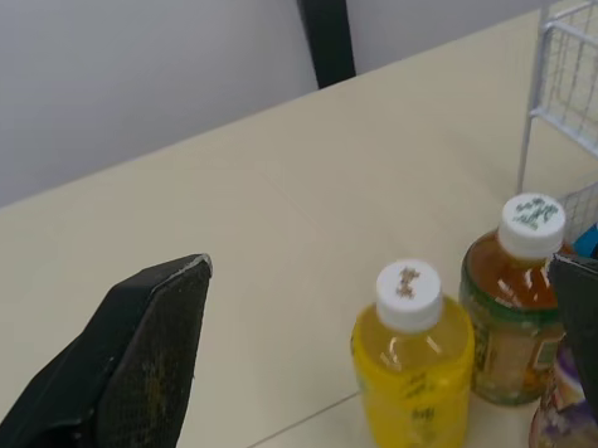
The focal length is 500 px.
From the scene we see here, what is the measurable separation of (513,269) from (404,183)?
0.255 meters

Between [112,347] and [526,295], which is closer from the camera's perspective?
[112,347]

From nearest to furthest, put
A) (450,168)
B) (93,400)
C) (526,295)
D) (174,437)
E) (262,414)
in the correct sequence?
(93,400), (174,437), (526,295), (262,414), (450,168)

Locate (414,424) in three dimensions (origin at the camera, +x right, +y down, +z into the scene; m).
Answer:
(0.061, 0.105, 0.254)

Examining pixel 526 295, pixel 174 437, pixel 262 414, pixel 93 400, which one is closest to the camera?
pixel 93 400

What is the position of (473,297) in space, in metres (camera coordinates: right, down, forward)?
(0.093, 0.039, 0.257)

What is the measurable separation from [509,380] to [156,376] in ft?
0.884

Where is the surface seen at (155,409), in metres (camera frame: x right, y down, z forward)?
(-0.021, 0.027, 0.074)

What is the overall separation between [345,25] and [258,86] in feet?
0.528

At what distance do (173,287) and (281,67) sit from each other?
2.404ft

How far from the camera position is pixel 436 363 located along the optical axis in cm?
23.1

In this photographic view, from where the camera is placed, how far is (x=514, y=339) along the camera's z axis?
25.4 centimetres

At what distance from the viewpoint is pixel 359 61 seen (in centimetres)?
79.4

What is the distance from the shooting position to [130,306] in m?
0.074

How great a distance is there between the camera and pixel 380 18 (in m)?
0.762

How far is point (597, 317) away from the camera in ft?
0.265

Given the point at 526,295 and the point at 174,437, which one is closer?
the point at 174,437

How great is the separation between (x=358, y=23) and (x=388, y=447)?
644mm

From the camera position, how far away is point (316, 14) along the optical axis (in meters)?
0.706

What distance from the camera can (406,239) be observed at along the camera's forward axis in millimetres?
436

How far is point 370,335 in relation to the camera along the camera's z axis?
242mm

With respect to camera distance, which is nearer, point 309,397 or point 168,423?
point 168,423

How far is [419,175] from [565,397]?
30.4cm
